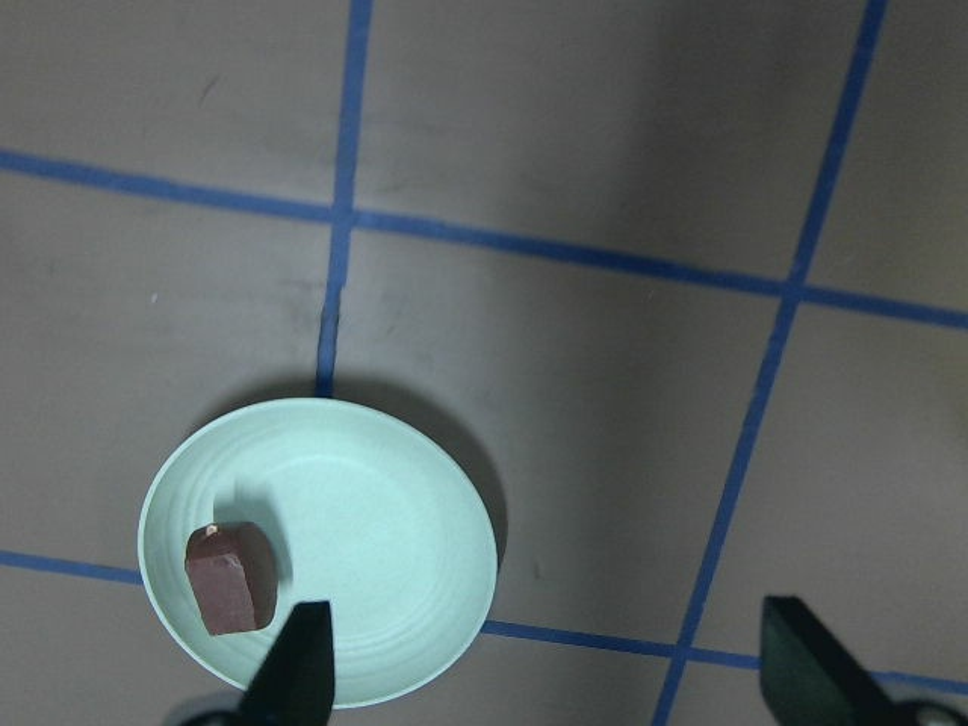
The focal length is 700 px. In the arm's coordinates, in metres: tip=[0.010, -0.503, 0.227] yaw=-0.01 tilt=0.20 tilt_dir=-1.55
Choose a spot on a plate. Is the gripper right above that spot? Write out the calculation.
Plate: pixel (374, 522)
Going straight down, the gripper lands at: (508, 345)
Gap right in the image ≈ -0.078 m
Gap up in the image ≈ -0.106 m
Image right, in the arm's axes = (cos(yaw), sin(yaw)) = (cos(-0.01), sin(-0.01)) = (1.000, -0.010)
Image up, in the arm's axes = (-sin(yaw), cos(yaw)) = (0.010, 1.000)
Move = gap right × image right + gap up × image up = -0.078 × (1.000, -0.010) + (-0.106) × (0.010, 1.000) = (-0.079, -0.105) m
Goal = tip + move = (0.010, -0.503) + (-0.079, -0.105) = (-0.069, -0.608) m
Distance to move = √((-0.079)² + (-0.105)²) = 0.131 m
Lined up (within 0.02 m)? 0.131 ≥ 0.02, so no
